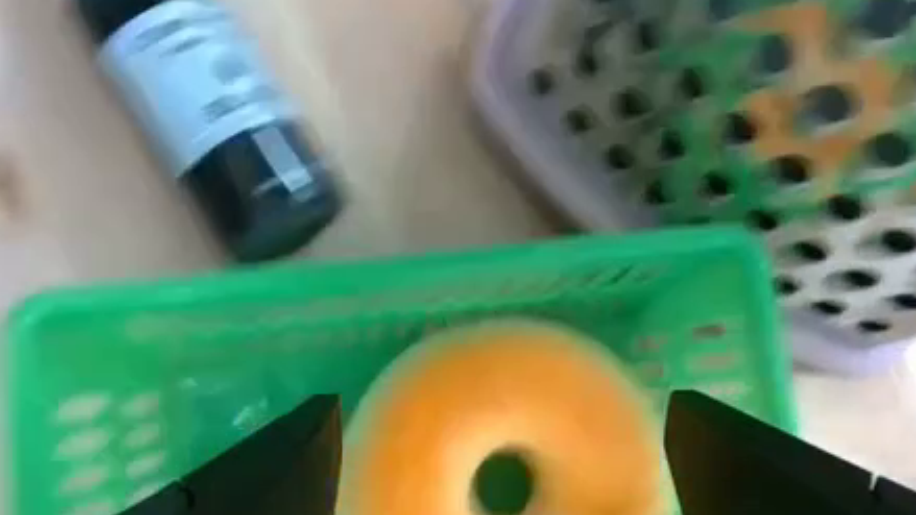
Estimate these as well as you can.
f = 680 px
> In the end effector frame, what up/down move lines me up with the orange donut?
That's 4.1 cm down, gripper frame.
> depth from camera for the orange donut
16.3 cm from the camera.
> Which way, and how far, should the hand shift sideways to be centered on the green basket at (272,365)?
My estimate is 6.0 cm to the left.
